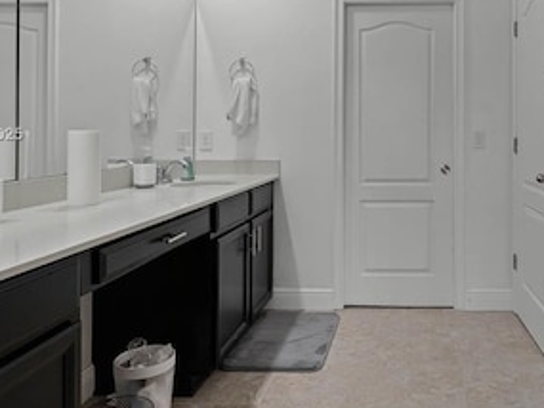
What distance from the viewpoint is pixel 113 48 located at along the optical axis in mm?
2837

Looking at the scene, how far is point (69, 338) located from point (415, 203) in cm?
251

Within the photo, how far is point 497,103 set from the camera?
339 cm

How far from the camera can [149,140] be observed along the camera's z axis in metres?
3.20

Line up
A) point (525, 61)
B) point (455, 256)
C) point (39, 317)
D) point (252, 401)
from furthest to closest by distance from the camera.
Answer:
1. point (455, 256)
2. point (525, 61)
3. point (252, 401)
4. point (39, 317)

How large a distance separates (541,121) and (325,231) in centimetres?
150

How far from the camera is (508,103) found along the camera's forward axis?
3.37 metres

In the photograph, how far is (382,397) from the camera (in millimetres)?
2470

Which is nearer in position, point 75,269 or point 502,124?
point 75,269

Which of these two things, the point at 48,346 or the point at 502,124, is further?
the point at 502,124

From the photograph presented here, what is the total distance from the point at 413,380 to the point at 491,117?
5.45 ft

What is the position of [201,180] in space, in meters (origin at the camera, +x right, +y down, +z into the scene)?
(-0.38, -0.15, 3.59)

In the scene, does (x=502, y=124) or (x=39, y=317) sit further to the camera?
(x=502, y=124)

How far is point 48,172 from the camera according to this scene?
240 centimetres

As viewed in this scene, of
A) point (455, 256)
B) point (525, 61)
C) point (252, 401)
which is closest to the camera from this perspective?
point (252, 401)

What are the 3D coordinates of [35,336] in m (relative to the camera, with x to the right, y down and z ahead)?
(-0.47, 0.26, 1.40)

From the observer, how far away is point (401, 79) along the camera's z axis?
140 inches

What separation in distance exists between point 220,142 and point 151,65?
2.48ft

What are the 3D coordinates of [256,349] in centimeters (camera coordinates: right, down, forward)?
(-5, 70, 310)

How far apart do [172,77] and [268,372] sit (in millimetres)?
1675

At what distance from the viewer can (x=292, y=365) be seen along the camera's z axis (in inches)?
113

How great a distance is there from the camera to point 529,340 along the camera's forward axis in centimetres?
299

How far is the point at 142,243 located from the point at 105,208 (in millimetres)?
413
